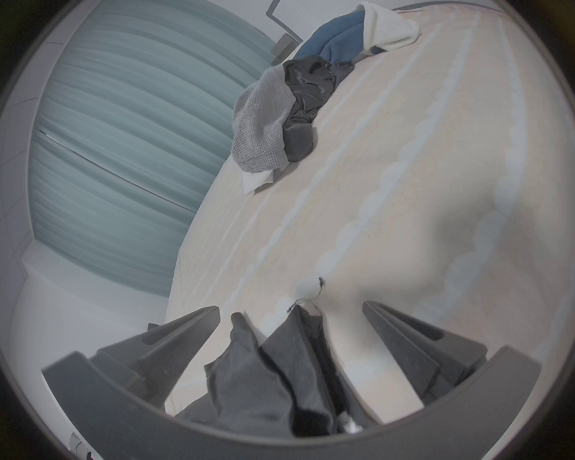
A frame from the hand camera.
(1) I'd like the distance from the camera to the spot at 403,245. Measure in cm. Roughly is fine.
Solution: about 8 cm
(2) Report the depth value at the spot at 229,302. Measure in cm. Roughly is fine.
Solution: about 22 cm
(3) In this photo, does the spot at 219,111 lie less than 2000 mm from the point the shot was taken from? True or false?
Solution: true
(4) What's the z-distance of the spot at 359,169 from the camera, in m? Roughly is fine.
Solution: about 0.13 m
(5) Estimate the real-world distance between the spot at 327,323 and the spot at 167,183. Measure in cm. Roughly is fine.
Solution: about 163 cm
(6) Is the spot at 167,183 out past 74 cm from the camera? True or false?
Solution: true
